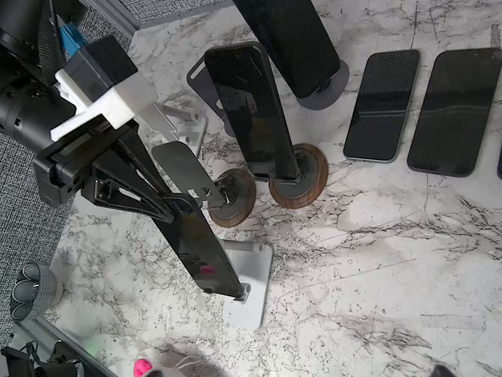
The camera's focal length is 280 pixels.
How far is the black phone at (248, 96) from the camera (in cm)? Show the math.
Physical span ≈ 14.5 cm
Edge pixels: (231, 45), (275, 178)
Span in pixels = √((275 − 231)² + (178 − 45)²) = 140 px
Distance from the camera = focal length × physical span ÷ span in pixels = 280 × 14.5 ÷ 140 = 29.0 cm
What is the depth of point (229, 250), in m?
0.435
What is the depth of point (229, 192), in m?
0.453
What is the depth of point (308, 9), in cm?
32.8
